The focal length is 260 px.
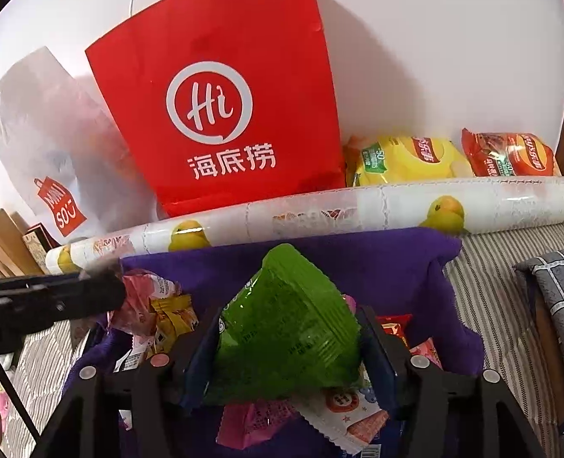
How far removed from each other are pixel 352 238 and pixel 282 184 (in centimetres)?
9.3

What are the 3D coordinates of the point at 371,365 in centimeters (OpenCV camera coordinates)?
(3.2, 4.8, 7.9)

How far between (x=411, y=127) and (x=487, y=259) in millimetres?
210

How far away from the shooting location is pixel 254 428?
0.11 m

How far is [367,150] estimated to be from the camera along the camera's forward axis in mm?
283

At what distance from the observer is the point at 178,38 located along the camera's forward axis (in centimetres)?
16.3

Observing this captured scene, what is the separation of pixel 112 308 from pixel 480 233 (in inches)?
13.14

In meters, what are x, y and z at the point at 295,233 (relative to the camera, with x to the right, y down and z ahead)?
(0.012, 0.004, 0.229)

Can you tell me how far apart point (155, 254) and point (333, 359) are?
0.771ft

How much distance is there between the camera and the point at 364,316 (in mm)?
97

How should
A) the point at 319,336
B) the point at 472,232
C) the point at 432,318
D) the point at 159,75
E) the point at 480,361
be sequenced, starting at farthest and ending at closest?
the point at 472,232, the point at 159,75, the point at 432,318, the point at 480,361, the point at 319,336

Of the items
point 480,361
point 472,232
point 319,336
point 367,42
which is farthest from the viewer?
point 367,42

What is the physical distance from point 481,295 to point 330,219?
0.16 meters

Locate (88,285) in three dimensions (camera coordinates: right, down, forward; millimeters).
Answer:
(-94, 26, 98)

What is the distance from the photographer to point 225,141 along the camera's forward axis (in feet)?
0.78

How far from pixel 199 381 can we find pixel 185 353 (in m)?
0.01

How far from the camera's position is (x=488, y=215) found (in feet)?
0.64

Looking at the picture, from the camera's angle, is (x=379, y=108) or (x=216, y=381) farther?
(x=379, y=108)

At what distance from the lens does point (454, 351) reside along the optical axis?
0.13 metres

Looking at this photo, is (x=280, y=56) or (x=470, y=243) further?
(x=470, y=243)

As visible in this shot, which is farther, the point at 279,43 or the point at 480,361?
the point at 279,43

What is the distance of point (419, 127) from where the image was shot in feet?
1.03

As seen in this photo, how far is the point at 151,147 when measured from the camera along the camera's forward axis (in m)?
0.24
